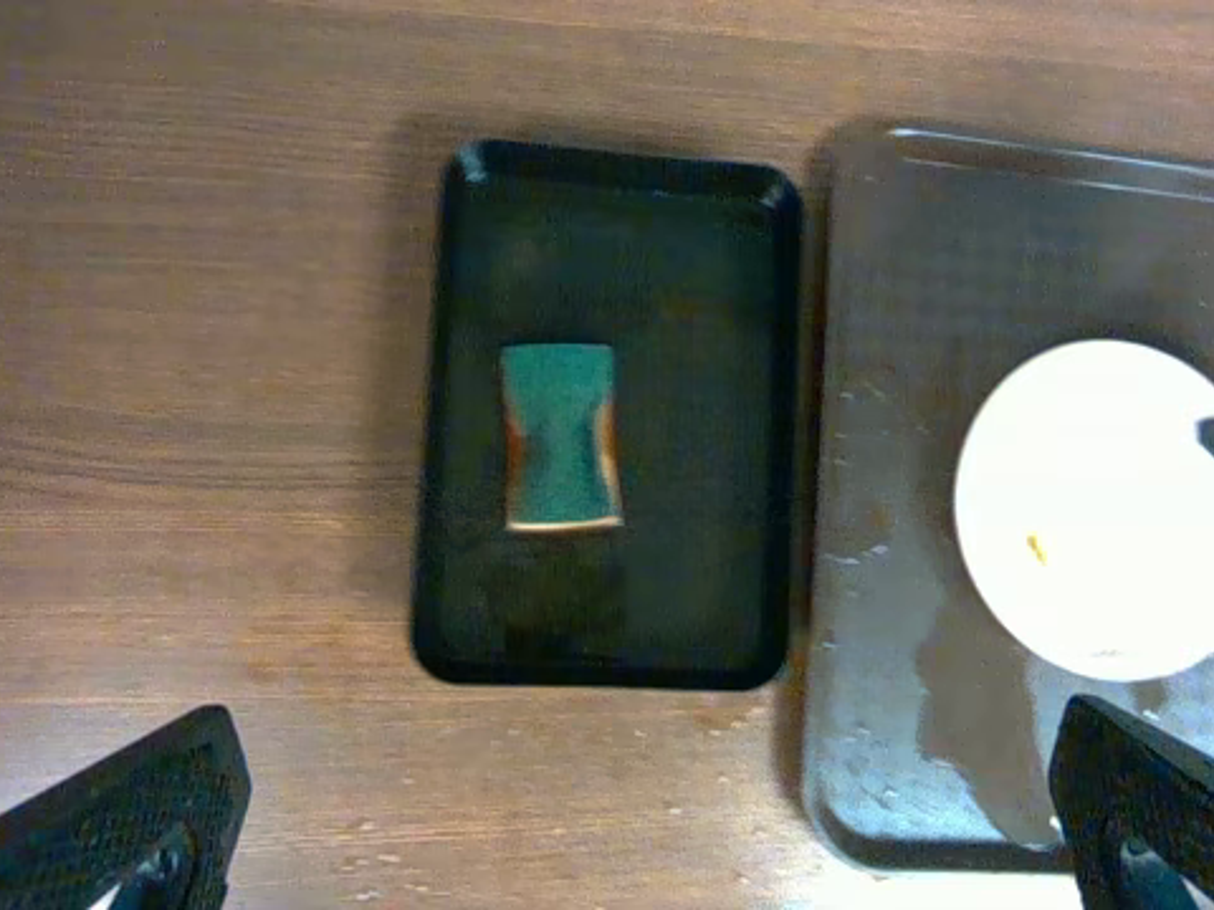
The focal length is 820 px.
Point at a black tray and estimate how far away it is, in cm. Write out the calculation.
Position in the image: (620, 251)
Edges: (598, 683), (636, 156)
Apparent size = √((636 − 598)² + (683 − 156)²) = 528 px
Actual size ≈ 28.1 cm
Distance = focal length × actual size / apparent size = 820 × 28.1 / 528 = 43.6 cm
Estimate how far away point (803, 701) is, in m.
0.447
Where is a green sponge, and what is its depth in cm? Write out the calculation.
Position in the image: (555, 375)
Edges: (557, 343), (564, 530)
Apparent size = √((564 − 557)² + (530 − 343)²) = 187 px
Actual size ≈ 9.5 cm
Distance = focal length × actual size / apparent size = 820 × 9.5 / 187 = 41.7 cm
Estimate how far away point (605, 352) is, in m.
0.425
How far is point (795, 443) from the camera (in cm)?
45.5
